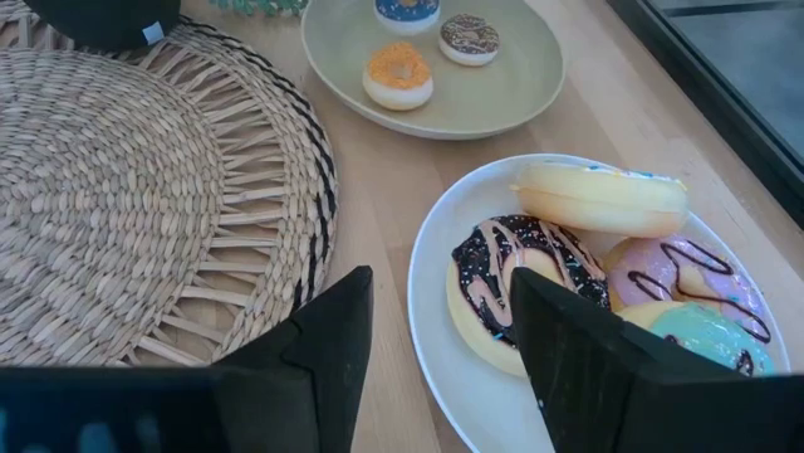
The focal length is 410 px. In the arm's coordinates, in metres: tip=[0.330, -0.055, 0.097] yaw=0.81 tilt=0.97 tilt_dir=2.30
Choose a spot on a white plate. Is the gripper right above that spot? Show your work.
White plate: pixel (427, 329)
Spot straight below the gripper: (396, 388)
Gap right in the picture ≈ 0.014 m
Gap up in the picture ≈ 0.024 m
Picture right, in the arm's axes = (cos(yaw), sin(yaw)) = (cos(0.81), sin(0.81)) = (0.689, 0.724)
Picture up, in the arm's axes = (-sin(yaw), cos(yaw)) = (-0.724, 0.689)
Move = gap right × picture right + gap up × picture up = 0.014 × (0.689, 0.724) + 0.024 × (-0.724, 0.689) = (-0.008, 0.027) m
Target = tip + move = (0.330, -0.055) + (-0.008, 0.027) = (0.322, -0.028) m
Length of the move = √((-0.008)² + 0.027²) = 0.028 m
Lined up (within 0.02 m)? 0.028 ≥ 0.02, so no
